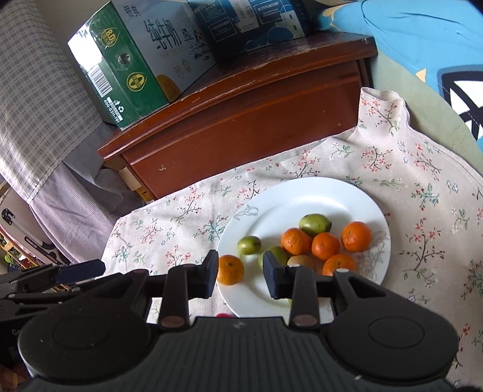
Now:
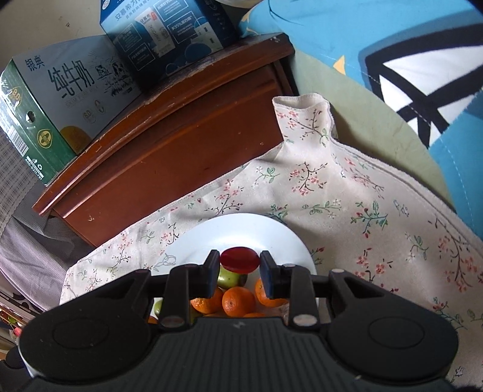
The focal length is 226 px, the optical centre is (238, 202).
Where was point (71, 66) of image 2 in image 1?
[162, 23]
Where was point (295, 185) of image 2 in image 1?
[366, 163]
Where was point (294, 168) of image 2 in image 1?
[365, 149]
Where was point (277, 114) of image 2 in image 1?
[362, 101]
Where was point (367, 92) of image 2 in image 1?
[439, 98]
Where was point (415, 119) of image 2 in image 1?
[470, 121]
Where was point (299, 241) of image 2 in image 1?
[374, 204]
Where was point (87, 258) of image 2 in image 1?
[146, 209]
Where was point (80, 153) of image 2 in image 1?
[173, 101]
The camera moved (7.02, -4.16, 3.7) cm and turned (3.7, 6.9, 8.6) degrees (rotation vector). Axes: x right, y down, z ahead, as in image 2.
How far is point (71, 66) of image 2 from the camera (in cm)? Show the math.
Same point in image 1: (162, 23)
Lens distortion: too large to triangulate
Depth by eye ≈ 24.9 cm
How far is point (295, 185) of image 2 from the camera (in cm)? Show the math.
Same point in image 1: (366, 163)
Lens distortion: too large to triangulate
Depth by eye ≈ 27.6 cm
